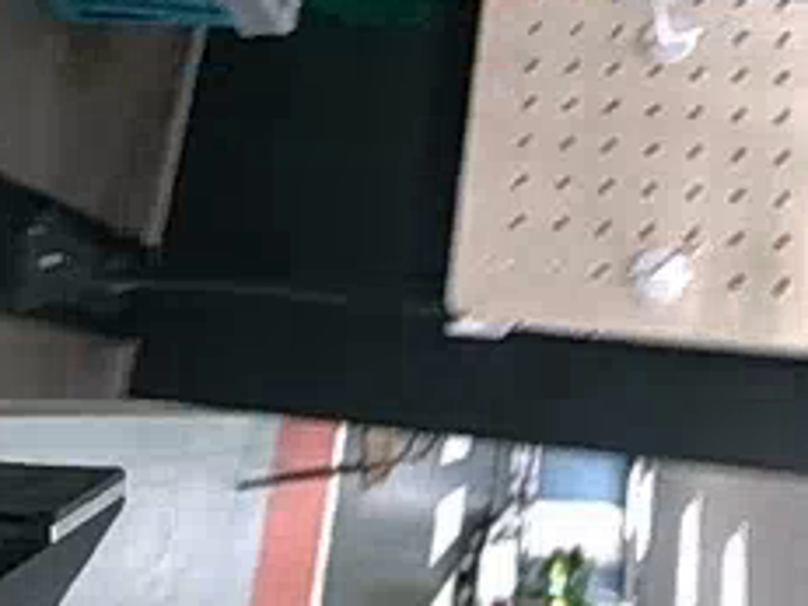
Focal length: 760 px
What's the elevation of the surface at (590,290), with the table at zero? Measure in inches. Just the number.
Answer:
14.0
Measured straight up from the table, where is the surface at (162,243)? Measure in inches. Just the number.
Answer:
0.0
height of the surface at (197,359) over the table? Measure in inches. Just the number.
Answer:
2.2
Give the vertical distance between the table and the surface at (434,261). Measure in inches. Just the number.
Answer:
9.3
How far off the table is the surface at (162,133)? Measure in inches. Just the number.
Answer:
0.0
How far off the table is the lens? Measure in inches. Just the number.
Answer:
13.9
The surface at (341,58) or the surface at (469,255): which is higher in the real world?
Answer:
surface at (469,255)
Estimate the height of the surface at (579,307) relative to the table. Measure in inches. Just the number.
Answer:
13.7
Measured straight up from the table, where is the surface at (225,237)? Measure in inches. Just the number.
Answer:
2.4
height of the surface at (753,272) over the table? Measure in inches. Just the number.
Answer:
18.0
